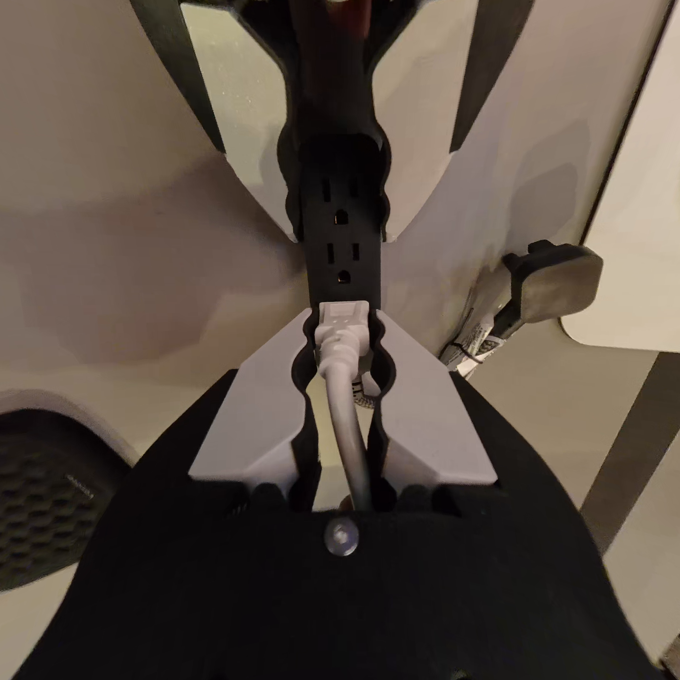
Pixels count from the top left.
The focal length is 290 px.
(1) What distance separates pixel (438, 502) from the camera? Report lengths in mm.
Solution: Roughly 63 millimetres
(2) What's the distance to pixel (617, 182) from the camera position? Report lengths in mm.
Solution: Roughly 154 millimetres
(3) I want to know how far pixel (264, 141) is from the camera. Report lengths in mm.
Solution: Roughly 102 millimetres
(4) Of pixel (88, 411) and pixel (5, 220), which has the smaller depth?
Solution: Pixel (5, 220)
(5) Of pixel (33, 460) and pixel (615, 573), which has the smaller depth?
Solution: Pixel (33, 460)
